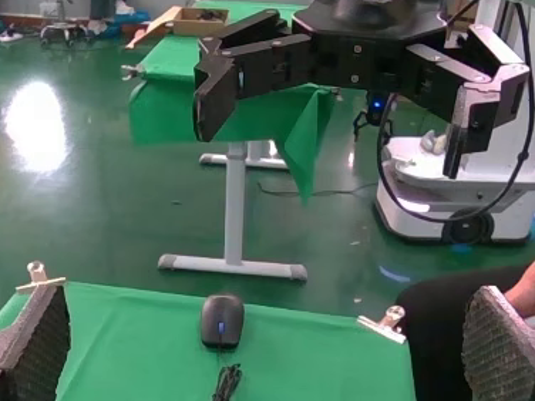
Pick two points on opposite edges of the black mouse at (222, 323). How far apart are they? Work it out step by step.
Physical size: about 7.9 cm
Edges: (222, 295), (222, 349)
Size in pixels = 349 - 295 = 54 px
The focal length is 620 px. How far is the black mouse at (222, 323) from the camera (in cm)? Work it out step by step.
Depth = focal length * physical size / size in pixels = 620 * 7.9 / 54 = 90.7 cm
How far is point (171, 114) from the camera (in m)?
1.791
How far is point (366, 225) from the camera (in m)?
2.732
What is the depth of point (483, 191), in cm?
241.5
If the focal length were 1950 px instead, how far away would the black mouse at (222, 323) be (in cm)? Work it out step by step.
Depth = focal length * physical size / size in pixels = 1950 * 7.9 / 54 = 285.3 cm
